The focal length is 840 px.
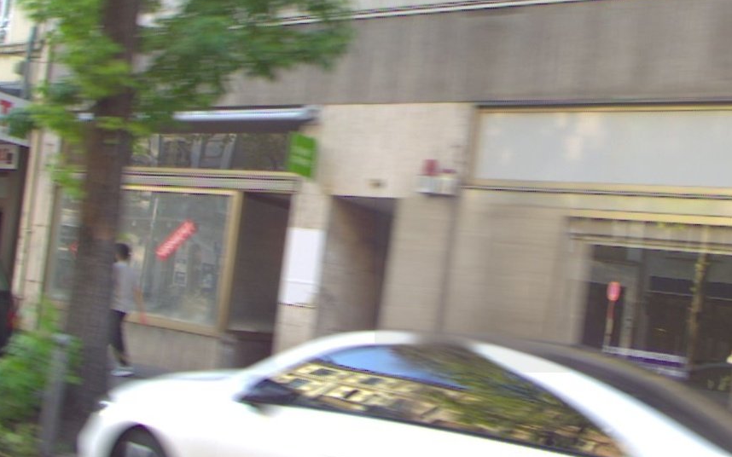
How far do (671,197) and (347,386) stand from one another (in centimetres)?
534

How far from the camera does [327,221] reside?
11220 mm

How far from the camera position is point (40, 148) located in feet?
48.5

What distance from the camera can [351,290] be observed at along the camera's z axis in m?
11.7

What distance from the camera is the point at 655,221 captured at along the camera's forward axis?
8800 millimetres

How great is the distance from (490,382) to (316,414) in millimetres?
968

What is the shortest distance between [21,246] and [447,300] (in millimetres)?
8258

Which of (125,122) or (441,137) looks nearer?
(125,122)

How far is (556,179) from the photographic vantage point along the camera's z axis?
9564mm

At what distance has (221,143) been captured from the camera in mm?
15162

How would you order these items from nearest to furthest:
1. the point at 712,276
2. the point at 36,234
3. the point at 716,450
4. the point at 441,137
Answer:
the point at 716,450, the point at 441,137, the point at 36,234, the point at 712,276

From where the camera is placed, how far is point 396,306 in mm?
12643

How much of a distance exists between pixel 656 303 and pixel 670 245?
837 cm

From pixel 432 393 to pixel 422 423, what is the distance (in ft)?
0.49

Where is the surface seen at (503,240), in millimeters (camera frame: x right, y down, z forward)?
(1850, 150, 11246)

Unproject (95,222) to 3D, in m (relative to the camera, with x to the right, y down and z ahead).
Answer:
(-2.29, -0.04, 7.28)

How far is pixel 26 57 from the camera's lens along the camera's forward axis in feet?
50.5

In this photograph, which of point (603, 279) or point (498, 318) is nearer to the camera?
point (498, 318)

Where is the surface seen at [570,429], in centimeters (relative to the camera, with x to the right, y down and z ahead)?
(91, 86, 367)

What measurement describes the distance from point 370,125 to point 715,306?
953cm

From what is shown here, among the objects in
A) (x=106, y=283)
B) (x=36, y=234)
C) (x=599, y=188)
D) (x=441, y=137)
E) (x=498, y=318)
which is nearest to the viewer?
(x=106, y=283)

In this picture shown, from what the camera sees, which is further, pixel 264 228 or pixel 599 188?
pixel 264 228

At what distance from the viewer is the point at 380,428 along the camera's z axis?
4.07 m
